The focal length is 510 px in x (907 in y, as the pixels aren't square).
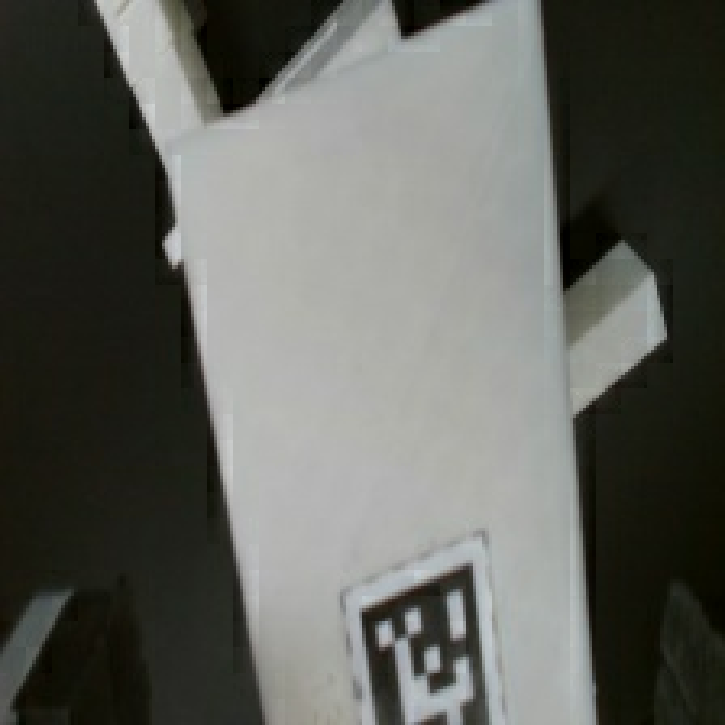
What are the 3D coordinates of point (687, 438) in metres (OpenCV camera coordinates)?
(0.176, 0.025, 0.283)

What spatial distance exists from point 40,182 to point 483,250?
0.784 ft

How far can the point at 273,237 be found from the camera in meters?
0.079

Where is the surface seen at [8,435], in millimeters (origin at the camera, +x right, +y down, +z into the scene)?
(-191, 23, 271)

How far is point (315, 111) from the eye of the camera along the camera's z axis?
0.077m

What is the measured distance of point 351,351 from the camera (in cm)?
8.2

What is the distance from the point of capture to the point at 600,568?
0.301 m

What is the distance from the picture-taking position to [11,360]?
262 mm

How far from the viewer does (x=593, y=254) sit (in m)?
0.257

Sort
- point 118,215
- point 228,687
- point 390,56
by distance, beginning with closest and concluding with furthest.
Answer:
1. point 390,56
2. point 118,215
3. point 228,687

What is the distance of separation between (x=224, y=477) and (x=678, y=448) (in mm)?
280

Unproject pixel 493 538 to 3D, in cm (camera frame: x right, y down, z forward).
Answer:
(2.2, 1.8, 8.9)

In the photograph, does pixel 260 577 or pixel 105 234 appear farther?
pixel 105 234

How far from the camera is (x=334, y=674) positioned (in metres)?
0.090

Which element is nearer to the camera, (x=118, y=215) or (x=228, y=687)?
(x=118, y=215)

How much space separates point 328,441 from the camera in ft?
0.276

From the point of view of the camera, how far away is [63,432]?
0.272 metres

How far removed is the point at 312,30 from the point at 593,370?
156 mm

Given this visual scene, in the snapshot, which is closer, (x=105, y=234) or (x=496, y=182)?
(x=496, y=182)

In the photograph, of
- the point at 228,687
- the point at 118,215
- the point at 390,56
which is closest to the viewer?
the point at 390,56

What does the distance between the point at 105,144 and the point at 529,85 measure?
0.220 metres

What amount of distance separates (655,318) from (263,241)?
213 millimetres
